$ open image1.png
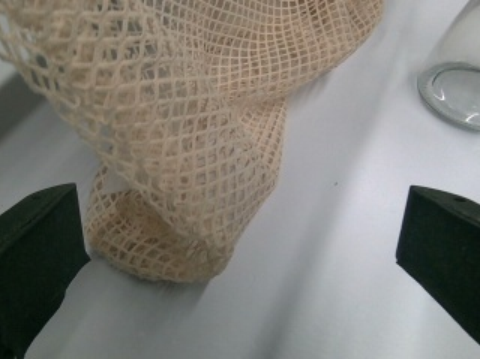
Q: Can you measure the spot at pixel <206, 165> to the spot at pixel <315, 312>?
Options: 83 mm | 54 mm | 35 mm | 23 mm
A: 83 mm
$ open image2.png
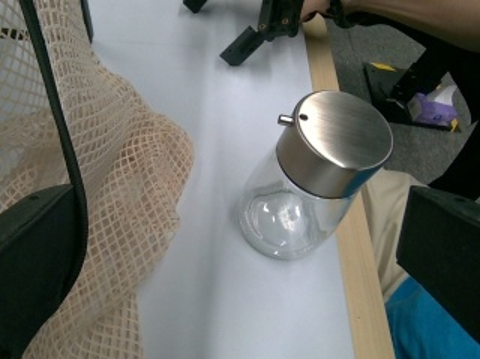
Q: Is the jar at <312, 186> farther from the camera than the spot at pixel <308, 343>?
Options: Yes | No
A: No
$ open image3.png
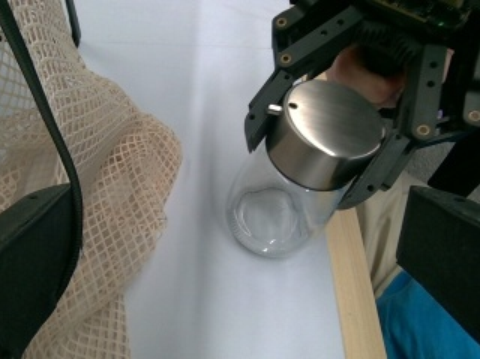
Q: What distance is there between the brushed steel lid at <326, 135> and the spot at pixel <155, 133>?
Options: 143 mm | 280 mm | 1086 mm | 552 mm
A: 143 mm
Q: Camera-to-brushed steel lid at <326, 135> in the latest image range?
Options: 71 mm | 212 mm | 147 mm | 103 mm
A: 147 mm
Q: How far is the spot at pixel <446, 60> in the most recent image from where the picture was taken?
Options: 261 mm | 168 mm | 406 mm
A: 168 mm
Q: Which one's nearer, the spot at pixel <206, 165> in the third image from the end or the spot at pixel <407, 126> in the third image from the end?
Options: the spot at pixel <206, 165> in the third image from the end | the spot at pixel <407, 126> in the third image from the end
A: the spot at pixel <206, 165> in the third image from the end
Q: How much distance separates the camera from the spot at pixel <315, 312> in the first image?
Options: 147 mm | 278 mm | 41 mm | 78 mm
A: 147 mm
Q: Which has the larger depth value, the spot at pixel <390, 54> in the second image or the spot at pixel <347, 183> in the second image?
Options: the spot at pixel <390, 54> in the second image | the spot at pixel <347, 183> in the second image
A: the spot at pixel <390, 54> in the second image
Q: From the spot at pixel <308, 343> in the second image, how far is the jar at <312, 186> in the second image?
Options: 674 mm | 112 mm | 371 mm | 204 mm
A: 112 mm
